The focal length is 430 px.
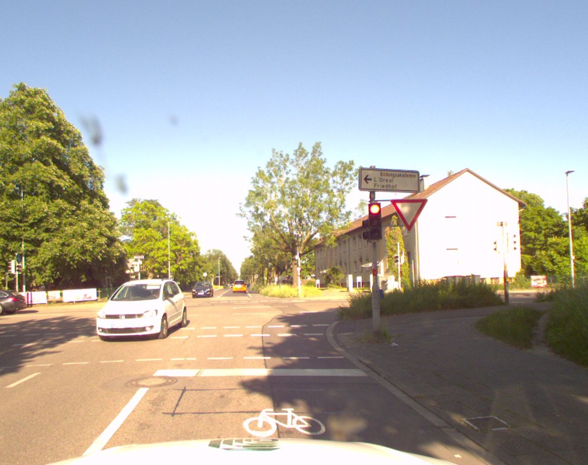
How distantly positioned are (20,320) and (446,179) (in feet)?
122

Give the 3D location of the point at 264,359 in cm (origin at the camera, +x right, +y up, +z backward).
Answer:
(-58, -231, -770)

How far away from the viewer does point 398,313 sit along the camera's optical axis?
14.4 metres

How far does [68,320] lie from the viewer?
17379mm

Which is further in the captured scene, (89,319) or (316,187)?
(316,187)

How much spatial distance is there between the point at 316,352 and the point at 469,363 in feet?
9.16

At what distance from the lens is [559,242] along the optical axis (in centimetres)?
3740

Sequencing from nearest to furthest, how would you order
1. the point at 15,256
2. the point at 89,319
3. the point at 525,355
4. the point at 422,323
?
the point at 525,355 → the point at 422,323 → the point at 89,319 → the point at 15,256

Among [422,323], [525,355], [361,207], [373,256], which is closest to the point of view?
[525,355]

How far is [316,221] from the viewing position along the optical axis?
36523 millimetres

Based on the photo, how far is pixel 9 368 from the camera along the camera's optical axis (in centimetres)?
723

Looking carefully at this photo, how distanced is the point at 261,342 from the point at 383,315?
5.70 metres

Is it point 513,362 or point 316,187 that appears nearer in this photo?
point 513,362

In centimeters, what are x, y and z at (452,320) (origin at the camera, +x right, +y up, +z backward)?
(399, -226, -1147)

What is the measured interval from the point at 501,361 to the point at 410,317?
5785 millimetres

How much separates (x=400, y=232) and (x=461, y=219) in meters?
5.22

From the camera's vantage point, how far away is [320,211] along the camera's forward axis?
34.8 metres

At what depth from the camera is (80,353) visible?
28.5ft

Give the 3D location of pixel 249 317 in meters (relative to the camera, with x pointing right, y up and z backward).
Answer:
(-1.78, -3.19, -15.93)

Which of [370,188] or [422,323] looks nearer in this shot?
[370,188]

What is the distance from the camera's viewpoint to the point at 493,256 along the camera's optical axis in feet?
130

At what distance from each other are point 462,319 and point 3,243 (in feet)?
93.6

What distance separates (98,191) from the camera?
33.9 m
